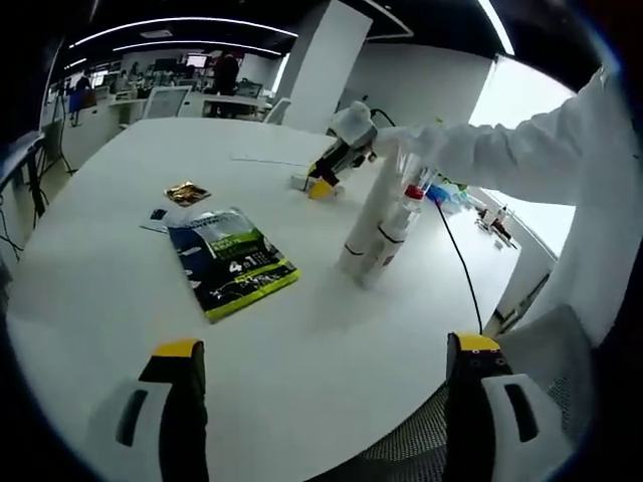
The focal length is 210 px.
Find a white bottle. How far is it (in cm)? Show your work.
Pixel: (392, 233)
Endpoints: (378, 228), (402, 243)
Apparent span = sqrt((402 - 378)**2 + (243 - 228)**2) = 28 px
Actual span ~ 3.1 cm
Depth = focal length * actual span / apparent span = 210 * 3.1 / 28 = 23.2 cm
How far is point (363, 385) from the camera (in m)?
0.164
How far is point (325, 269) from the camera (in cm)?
27.3
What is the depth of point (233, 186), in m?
0.360
